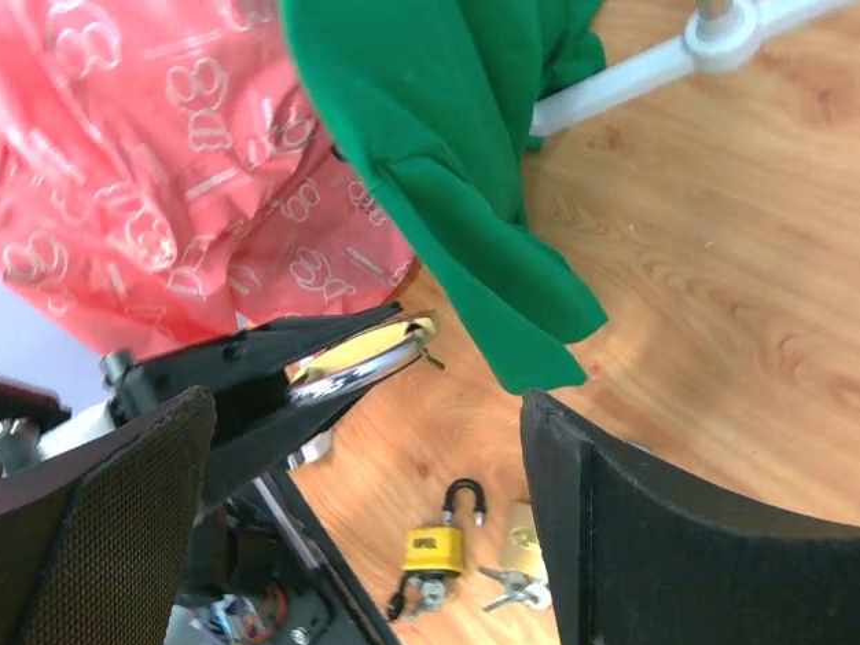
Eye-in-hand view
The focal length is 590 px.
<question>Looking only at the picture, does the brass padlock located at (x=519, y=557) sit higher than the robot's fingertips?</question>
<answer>no</answer>
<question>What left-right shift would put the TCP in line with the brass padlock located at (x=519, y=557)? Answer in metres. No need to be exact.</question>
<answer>0.10 right</answer>
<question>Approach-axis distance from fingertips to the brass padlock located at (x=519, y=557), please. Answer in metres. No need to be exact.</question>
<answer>0.07</answer>
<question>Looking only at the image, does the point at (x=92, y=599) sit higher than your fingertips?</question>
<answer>no</answer>
